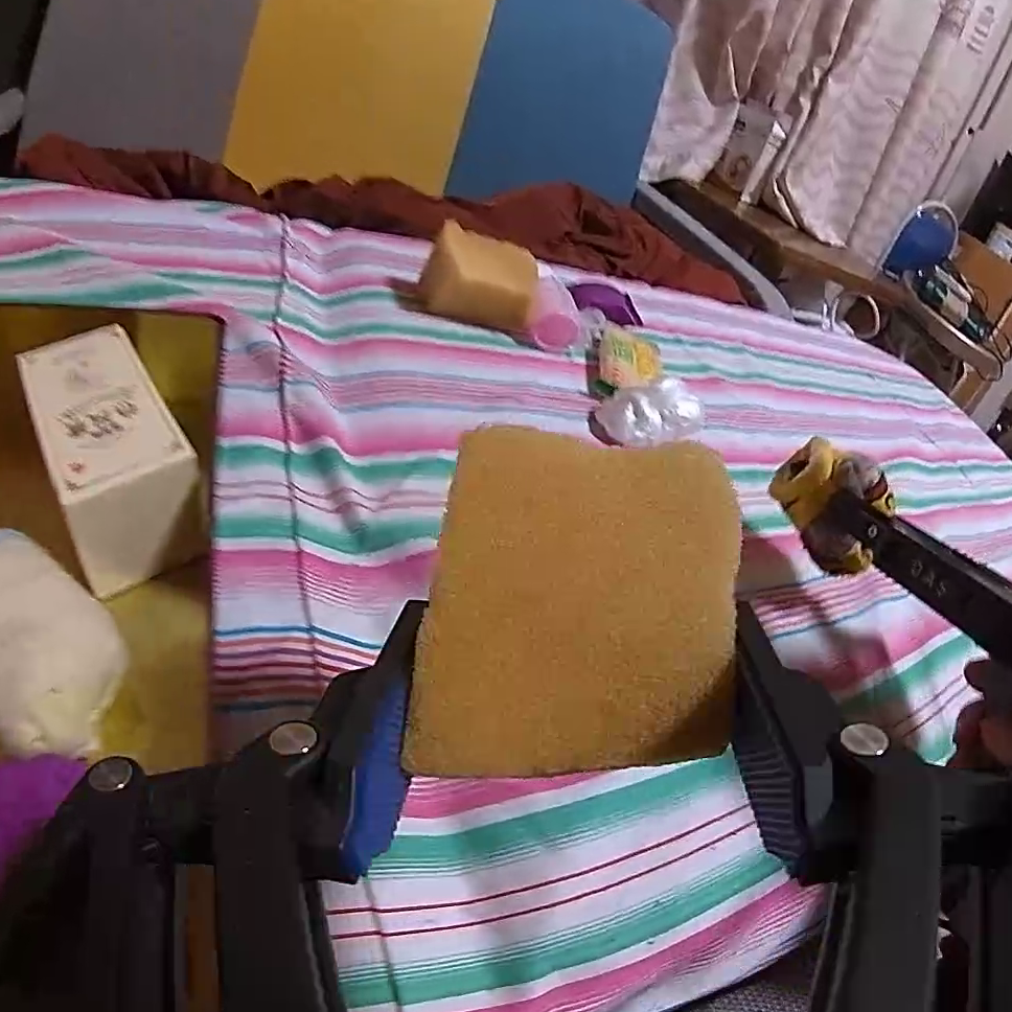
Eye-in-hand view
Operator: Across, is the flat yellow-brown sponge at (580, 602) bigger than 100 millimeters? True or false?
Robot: false
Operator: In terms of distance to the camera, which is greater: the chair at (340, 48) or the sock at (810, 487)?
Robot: My answer is the chair.
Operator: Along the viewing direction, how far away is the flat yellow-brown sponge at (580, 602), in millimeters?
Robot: The flat yellow-brown sponge at (580, 602) sits about 111 millimeters away.
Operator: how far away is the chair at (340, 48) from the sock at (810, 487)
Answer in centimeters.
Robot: Straight line: 93.9 centimeters.
